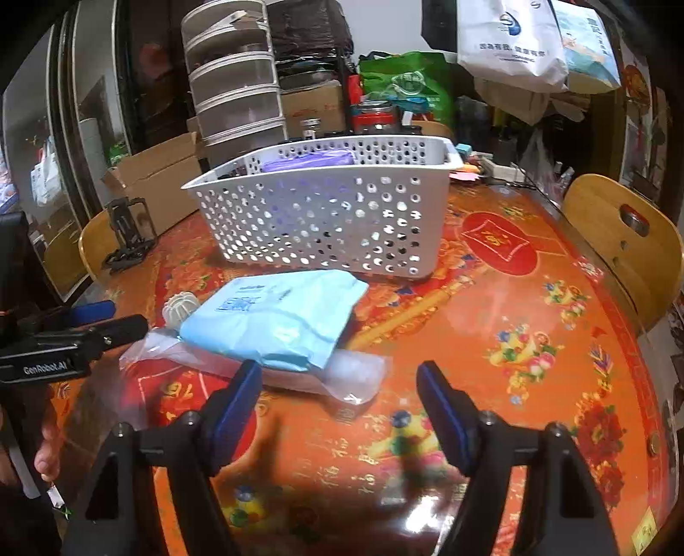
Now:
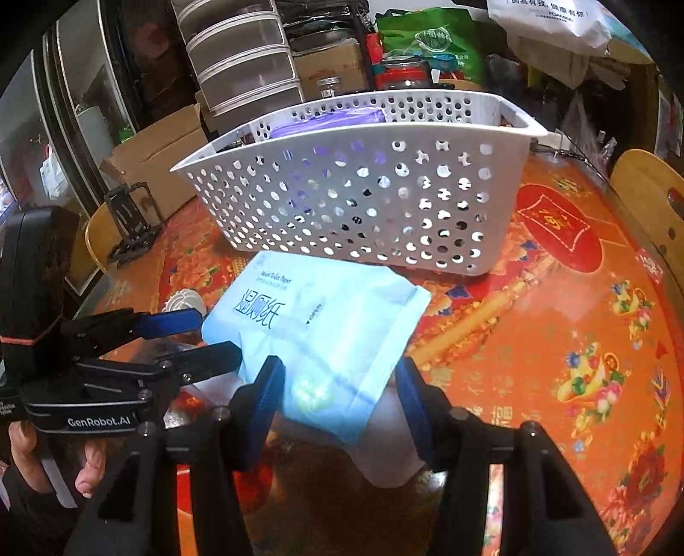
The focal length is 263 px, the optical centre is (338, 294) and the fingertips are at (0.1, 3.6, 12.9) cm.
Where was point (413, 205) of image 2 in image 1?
[367, 223]
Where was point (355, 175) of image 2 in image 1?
[327, 201]
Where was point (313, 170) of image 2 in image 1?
[296, 196]
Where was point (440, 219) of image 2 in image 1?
[386, 233]
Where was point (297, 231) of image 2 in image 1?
[281, 244]
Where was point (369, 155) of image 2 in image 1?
[337, 187]
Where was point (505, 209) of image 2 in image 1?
[436, 226]
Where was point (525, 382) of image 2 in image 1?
[461, 351]
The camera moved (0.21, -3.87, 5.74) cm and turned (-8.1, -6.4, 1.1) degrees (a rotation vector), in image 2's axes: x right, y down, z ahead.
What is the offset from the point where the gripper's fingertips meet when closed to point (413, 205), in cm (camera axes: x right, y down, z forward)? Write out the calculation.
In image 1: (367, 223)
Lens distortion: too large to triangulate
Depth by eye ≈ 14.9 cm
Right of the camera ≈ 4.6 cm
Down from the camera ≈ -5.4 cm
From the fingertips = (right, down, depth) - fingertips = (4.6, -5.4, 14.9) - (0.1, 3.6, 12.9) = (4.5, -9.0, 2.0) cm
If I closed now, would that point be between the fingertips? no
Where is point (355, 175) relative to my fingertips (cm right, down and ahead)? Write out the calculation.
In image 1: (327, 201)
Lens distortion: too large to triangulate
Depth by eye ≈ 14.4 cm
Right of the camera ≈ 1.0 cm
Down from the camera ≈ -7.0 cm
From the fingertips = (right, down, depth) - fingertips = (1.0, -7.0, 14.4) - (0.1, 3.6, 12.9) = (0.9, -10.6, 1.5) cm
If I closed now, would that point be between the fingertips? no
